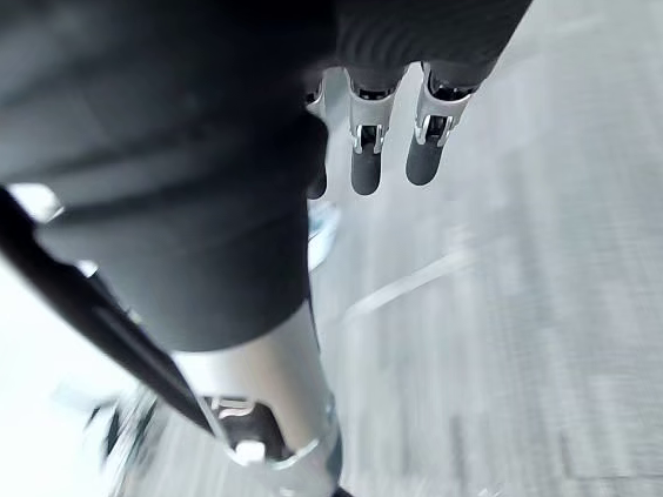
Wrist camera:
**Question:** Depth of point <574, 158> from the viewer? (in cm) A rough figure will do.
**Answer:** around 68 cm

**Question:** Compute the depth of point <617, 221> in camera coordinates. (in cm) A rough figure will do.
**Answer:** around 58 cm

**Question:** What's the range from the camera to point <261, 364>? (in cm) A rough figure will do.
**Answer:** around 8 cm

**Question:** distance camera point <607, 401>
(in cm) A rough figure will do.
**Answer:** around 52 cm

**Question:** point <208, 154> further from lens than point <549, 309>
Return a boolean.
**Answer:** false

**Question:** Is the gap between the camera and point <464, 485> smaller than 49 cm? Return a boolean.
**Answer:** false

**Question:** Let me check the distance from point <574, 158> to point <607, 401>. (in cm) A rough figure will do.
**Answer:** around 43 cm

